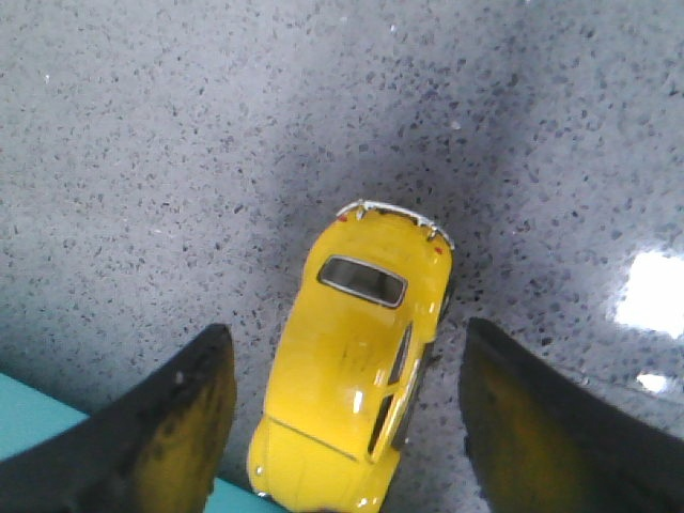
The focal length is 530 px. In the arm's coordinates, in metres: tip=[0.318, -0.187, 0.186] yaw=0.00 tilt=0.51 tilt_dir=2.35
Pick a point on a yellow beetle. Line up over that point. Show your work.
Yellow beetle: at (371, 301)
Where the gripper would land: (373, 360)
Offset right in the image: about -0.002 m
Offset up in the image: about 0.015 m
Image right, in the arm's axes = (cos(yaw), sin(yaw)) = (cos(0.00), sin(0.00)) = (1.000, 0.000)
Image up, in the arm's axes = (-sin(yaw), cos(yaw)) = (0.000, 1.000)
Move = offset right * image right + offset up * image up = -0.002 * (1.000, 0.000) + 0.015 * (0.000, 1.000) = (-0.002, 0.015) m
Target = tip + move = (0.318, -0.187) + (-0.002, 0.015) = (0.316, -0.172) m
Distance to move = sqrt((-0.002)^2 + 0.015^2) = 0.015 m
Lined up before moving (within 0.02 m)? 0.015 < 0.02, so yes
